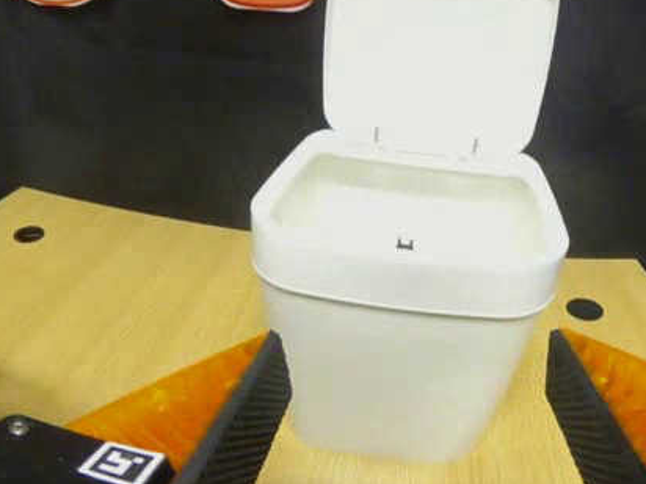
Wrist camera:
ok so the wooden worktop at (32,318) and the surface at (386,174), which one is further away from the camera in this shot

wooden worktop at (32,318)

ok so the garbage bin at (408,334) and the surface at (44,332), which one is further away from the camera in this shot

surface at (44,332)

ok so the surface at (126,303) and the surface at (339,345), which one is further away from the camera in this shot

surface at (126,303)

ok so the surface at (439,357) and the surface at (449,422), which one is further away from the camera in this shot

surface at (449,422)

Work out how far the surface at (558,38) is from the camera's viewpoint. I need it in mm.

437

